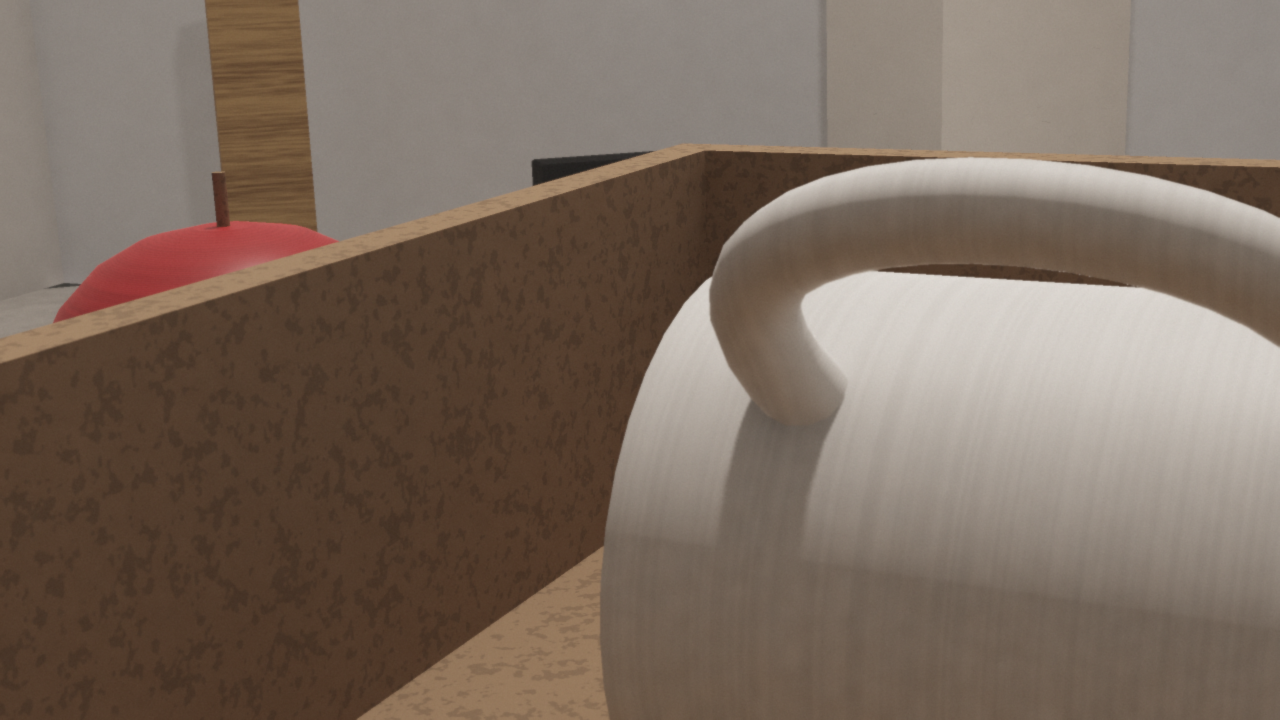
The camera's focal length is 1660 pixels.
In camera coordinates, the surface at (x=1092, y=494) has a depth of 17 centimeters.
The 3D distance between the surface at (x=850, y=217) and the surface at (x=1092, y=494) comes to 4 centimeters.
Seen from the camera, the surface at (x=892, y=590) lies at a depth of 18 centimeters.
